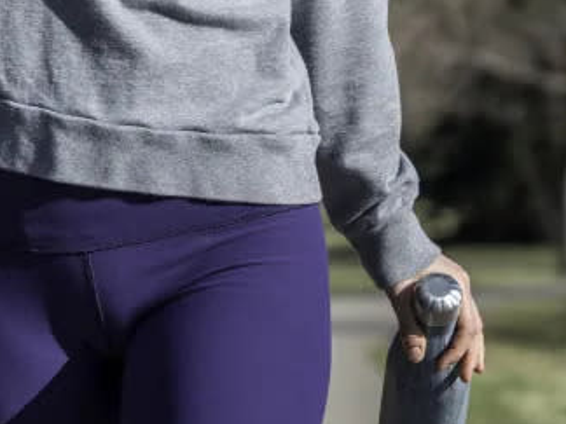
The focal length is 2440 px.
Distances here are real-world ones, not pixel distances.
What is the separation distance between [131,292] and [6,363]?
15 centimetres

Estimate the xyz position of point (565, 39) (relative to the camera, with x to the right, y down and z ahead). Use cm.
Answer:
(430, -264, 3743)

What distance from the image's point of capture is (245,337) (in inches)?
94.6

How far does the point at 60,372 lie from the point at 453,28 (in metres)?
34.1

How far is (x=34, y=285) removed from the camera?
239 cm

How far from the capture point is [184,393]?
237 centimetres

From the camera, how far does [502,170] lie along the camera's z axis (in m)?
44.8

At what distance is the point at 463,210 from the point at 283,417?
143ft

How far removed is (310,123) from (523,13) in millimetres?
35999

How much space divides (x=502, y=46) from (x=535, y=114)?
13.5ft

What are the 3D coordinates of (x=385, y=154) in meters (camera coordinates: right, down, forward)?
(0.11, -0.06, 2.62)

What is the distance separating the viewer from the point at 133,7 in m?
2.40

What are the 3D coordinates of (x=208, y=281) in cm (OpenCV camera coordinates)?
(-7, 7, 241)

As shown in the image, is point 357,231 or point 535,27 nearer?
point 357,231

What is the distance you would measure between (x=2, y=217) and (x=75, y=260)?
9cm

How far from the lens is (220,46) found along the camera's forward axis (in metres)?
2.44

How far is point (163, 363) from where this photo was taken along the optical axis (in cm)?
239

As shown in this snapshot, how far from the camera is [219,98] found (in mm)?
2435

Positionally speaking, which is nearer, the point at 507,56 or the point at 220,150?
the point at 220,150

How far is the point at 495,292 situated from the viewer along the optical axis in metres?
29.5
